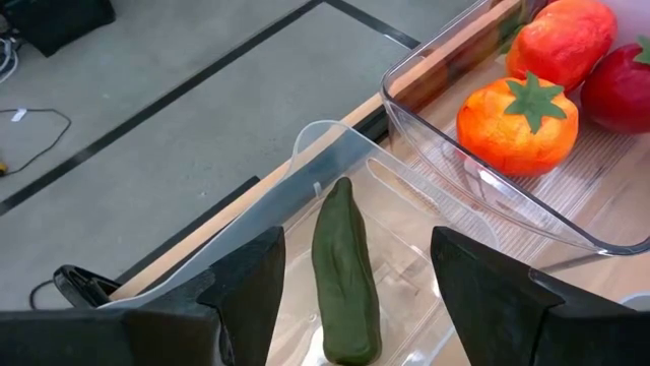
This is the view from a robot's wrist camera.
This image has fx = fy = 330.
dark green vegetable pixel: (345, 275)
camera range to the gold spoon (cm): not in frame
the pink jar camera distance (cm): pink jar not found
